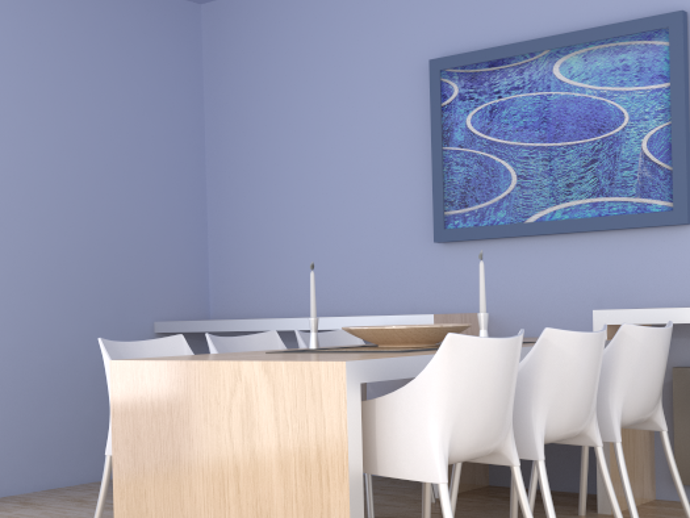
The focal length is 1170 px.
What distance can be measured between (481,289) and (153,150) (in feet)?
9.51

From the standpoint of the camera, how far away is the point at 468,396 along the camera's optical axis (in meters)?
3.37

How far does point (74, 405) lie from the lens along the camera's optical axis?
595cm

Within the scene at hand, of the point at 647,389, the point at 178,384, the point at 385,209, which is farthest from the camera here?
the point at 385,209

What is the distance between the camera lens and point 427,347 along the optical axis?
14.2 feet

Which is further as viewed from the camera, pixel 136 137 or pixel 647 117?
pixel 136 137

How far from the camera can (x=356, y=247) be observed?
620 centimetres

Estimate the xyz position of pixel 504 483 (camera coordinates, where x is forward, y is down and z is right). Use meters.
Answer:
(5.65, 1.08, 0.76)

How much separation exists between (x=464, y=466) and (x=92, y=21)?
3023mm

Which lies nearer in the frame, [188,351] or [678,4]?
[188,351]

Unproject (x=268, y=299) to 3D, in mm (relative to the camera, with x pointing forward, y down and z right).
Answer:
(6556, 226, -430)

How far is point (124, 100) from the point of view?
20.9 ft

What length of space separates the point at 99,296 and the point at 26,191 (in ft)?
2.31

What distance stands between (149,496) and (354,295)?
2.58 metres

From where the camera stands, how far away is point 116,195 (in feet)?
20.6

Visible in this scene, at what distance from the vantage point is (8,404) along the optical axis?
5611 mm

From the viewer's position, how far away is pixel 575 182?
541 centimetres

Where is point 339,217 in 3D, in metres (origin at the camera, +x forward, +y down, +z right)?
(6.27, -0.22, -0.03)

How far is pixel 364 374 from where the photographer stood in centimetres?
340

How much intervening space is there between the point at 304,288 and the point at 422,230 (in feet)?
2.67

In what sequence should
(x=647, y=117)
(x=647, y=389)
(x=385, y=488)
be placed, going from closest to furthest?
(x=647, y=389) < (x=647, y=117) < (x=385, y=488)

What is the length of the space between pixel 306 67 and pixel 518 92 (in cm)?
134

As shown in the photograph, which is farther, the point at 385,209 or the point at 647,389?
the point at 385,209
